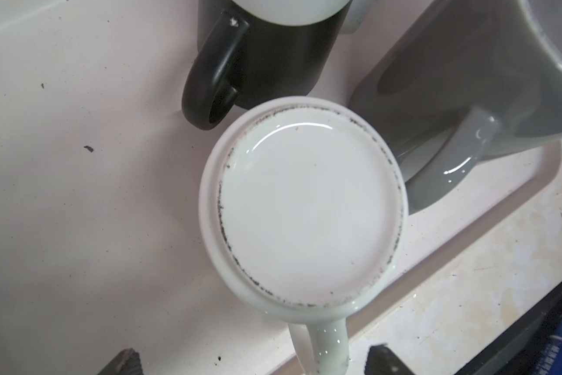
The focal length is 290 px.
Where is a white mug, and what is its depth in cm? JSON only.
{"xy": [305, 210], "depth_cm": 10.6}
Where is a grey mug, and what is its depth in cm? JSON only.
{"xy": [508, 66], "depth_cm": 9.7}
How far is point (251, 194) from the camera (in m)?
0.10
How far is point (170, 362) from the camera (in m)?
0.17
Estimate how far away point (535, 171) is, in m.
0.21
